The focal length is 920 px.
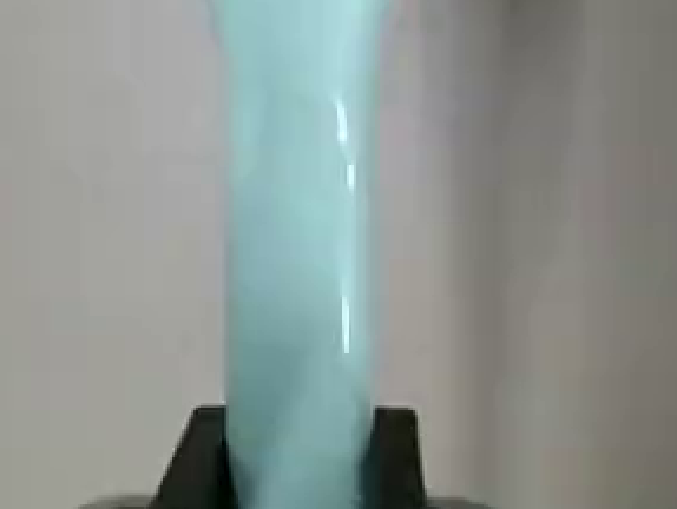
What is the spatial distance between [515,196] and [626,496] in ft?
0.516

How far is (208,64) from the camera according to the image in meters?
0.330

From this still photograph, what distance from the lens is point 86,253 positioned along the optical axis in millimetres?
379

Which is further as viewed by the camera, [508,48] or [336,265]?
[508,48]

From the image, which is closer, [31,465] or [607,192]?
[607,192]

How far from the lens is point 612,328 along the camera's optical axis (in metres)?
0.368

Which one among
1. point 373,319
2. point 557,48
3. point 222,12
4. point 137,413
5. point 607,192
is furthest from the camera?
point 137,413

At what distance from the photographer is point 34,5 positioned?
326 millimetres

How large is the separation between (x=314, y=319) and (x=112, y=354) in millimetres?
281

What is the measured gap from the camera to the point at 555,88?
1.047ft

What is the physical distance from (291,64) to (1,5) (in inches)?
9.28

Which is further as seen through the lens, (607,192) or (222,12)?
(607,192)

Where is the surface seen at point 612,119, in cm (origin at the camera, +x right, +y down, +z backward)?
(9.8, -4.9, -32.3)

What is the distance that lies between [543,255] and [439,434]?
0.327 feet

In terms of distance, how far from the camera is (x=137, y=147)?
35.1cm

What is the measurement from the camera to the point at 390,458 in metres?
0.134

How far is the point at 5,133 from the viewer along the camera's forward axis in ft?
1.164

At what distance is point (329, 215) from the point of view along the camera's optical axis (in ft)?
0.457

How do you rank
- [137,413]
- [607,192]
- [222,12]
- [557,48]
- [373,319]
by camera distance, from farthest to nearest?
[137,413]
[373,319]
[607,192]
[557,48]
[222,12]

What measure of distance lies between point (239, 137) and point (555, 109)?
0.210 meters

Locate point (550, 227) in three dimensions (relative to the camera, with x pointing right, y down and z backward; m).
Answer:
(0.081, -0.011, -0.348)

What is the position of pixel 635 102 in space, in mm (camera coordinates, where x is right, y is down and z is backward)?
(105, -54, -319)

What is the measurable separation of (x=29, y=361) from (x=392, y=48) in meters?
0.217
